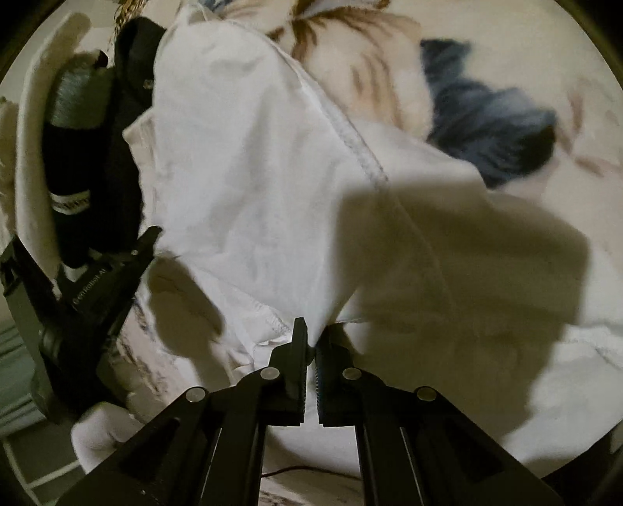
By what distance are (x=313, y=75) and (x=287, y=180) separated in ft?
0.181

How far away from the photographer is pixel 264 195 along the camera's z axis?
120mm

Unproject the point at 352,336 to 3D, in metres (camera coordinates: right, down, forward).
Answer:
(0.020, 0.034, 0.106)

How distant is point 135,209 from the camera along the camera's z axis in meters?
0.226

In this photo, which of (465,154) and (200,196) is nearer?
(465,154)

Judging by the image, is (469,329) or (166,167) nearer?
(469,329)

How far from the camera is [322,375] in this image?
0.078 m

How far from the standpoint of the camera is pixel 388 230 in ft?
0.301

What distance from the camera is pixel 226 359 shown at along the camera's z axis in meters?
0.196

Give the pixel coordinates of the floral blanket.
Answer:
(487,97)

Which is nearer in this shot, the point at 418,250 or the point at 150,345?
the point at 418,250

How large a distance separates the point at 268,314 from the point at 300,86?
0.134 metres

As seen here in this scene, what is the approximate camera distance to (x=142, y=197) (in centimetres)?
22.0

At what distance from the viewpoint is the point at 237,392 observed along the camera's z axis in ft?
0.215

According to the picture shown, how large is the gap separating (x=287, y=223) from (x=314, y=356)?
65 mm

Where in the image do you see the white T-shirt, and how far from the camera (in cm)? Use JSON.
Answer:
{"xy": [249, 167], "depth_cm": 11.6}

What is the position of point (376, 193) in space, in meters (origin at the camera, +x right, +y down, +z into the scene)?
(0.027, -0.027, 0.089)

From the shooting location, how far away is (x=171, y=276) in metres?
0.201

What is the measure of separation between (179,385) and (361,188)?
1.602 ft
